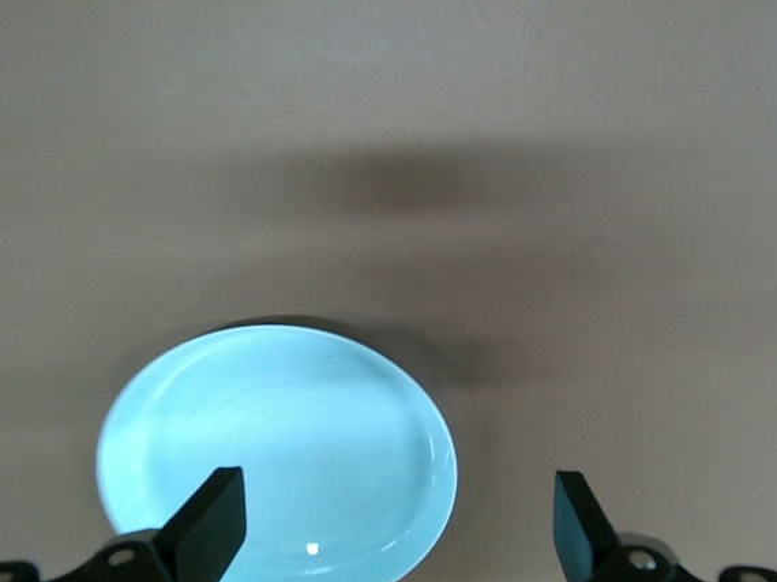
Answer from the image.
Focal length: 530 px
- left or right from the fingertips to the plate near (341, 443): left
